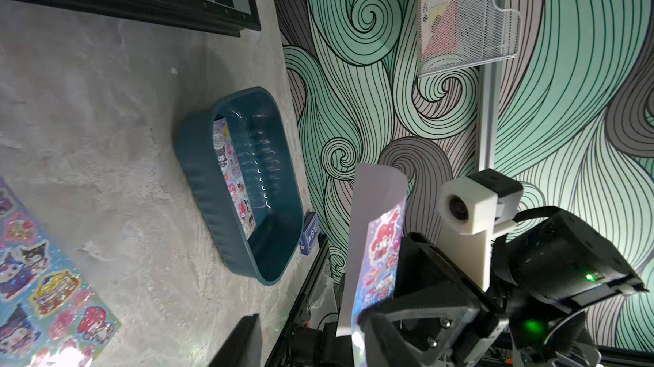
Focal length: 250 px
Give me the depth of the dark teal storage box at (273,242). (in cm) Answer: approx. 40.3 centimetres
Lateral shift needed to align the end effector with the sticker sheet at (42,324) in cm? Answer: left 19.3 centimetres
Forward distance along the tool axis, fingertips to the sticker sheet at (42,324) in cm? Answer: approx. 5.1 centimetres
